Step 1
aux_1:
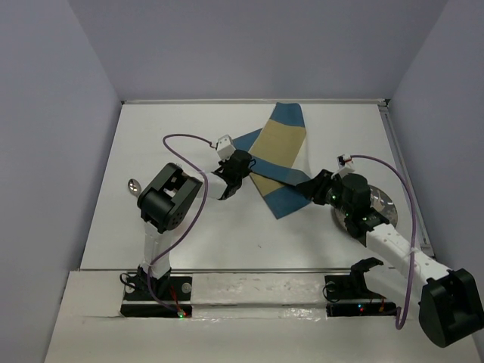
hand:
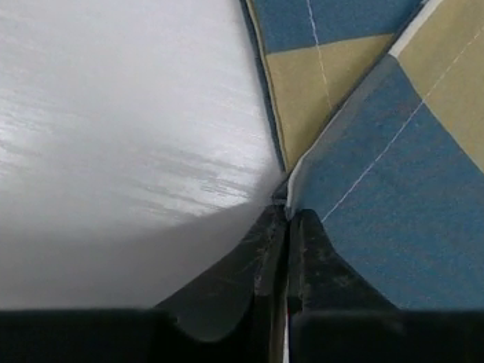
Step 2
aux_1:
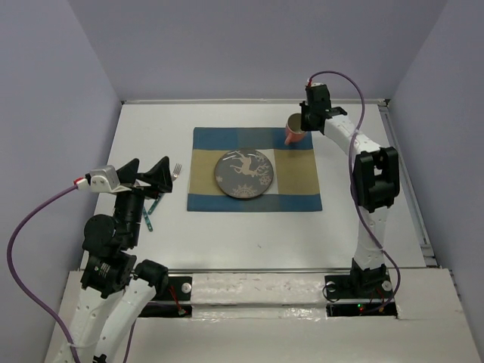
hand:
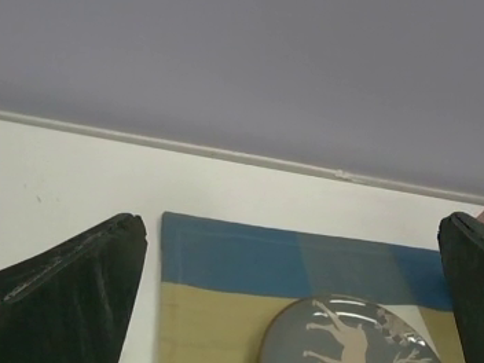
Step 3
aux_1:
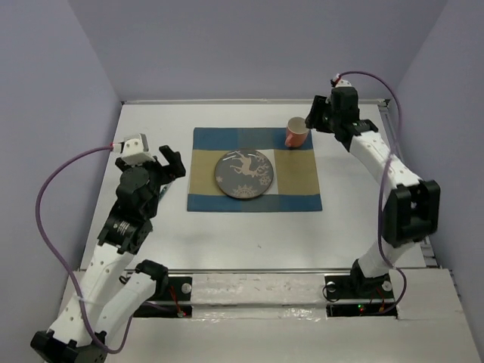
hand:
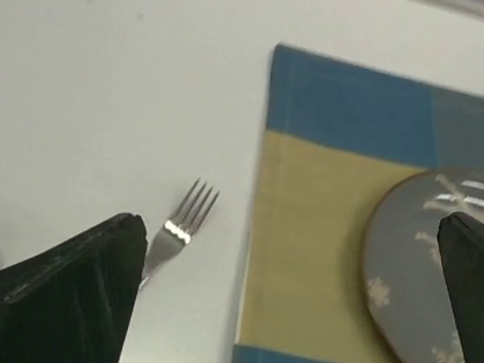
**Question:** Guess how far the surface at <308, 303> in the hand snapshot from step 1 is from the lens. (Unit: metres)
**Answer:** 0.08

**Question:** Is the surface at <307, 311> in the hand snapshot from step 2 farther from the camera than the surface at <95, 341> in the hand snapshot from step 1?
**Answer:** Yes.

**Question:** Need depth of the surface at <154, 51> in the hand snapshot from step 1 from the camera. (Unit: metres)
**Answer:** 0.14

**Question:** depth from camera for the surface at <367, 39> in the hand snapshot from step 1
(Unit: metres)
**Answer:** 0.16

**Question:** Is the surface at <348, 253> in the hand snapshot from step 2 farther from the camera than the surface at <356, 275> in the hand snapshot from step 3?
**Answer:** Yes.

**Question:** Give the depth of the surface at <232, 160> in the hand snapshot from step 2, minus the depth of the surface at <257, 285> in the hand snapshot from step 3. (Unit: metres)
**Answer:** 0.38

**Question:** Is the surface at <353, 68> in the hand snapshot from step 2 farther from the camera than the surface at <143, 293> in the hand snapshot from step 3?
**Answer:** Yes.

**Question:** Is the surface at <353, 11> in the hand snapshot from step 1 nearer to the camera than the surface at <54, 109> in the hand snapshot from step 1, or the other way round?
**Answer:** surface at <54, 109> in the hand snapshot from step 1

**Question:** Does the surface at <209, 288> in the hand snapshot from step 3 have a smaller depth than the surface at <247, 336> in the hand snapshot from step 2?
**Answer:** Yes.

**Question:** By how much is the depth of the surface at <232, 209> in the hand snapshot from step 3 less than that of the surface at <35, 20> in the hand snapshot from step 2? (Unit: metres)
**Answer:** 0.23

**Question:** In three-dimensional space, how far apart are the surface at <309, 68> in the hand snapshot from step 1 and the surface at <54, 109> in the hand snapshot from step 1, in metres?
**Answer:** 0.07

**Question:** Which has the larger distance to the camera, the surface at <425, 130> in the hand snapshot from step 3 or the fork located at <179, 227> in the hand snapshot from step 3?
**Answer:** surface at <425, 130> in the hand snapshot from step 3

